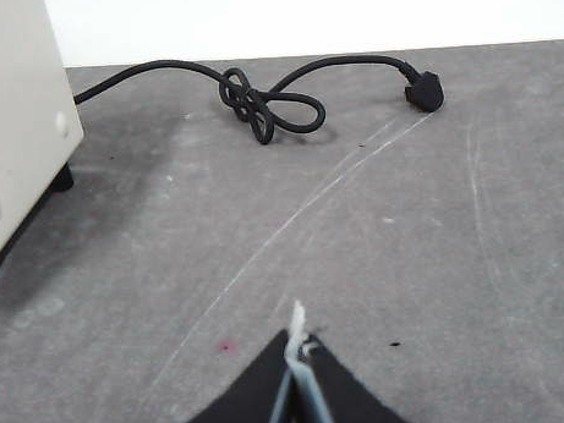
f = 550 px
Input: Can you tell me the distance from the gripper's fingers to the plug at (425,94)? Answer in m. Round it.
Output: 0.44
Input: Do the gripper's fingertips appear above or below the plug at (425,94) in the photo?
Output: below
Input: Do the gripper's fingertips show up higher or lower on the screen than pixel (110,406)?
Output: higher
